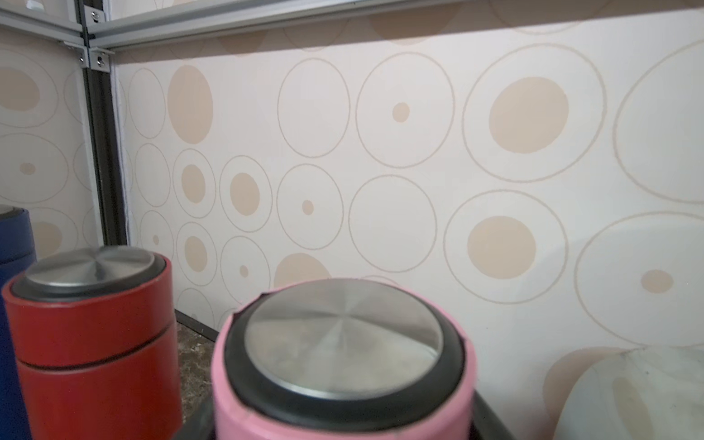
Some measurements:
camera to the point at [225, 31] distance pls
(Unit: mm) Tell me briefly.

Seen from the camera, the point at [225, 31] lies at a depth of 381 millimetres.

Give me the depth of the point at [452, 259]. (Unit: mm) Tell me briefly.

The depth of the point at [452, 259] is 318 millimetres.

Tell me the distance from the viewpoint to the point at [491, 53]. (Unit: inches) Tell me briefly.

The distance between the lens and the point at [491, 53] is 10.6 inches.

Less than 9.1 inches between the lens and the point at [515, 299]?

No.

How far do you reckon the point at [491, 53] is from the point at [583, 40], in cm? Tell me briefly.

Going straight from the point at [491, 53] to the point at [583, 40] covers 6.4 centimetres.

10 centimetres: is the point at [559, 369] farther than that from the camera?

Yes.

